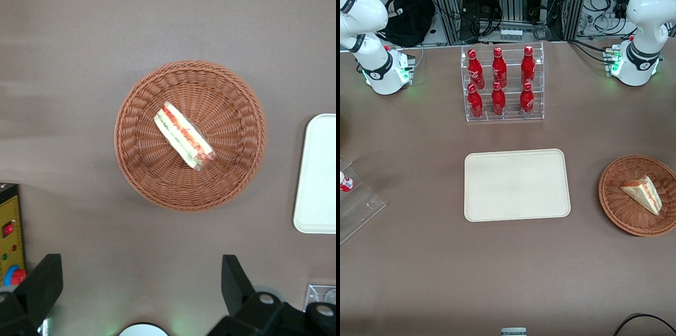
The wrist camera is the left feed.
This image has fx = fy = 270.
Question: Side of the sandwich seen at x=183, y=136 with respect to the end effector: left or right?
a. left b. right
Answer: b. right

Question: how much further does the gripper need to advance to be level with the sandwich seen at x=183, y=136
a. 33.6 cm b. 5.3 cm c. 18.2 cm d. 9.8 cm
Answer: a. 33.6 cm

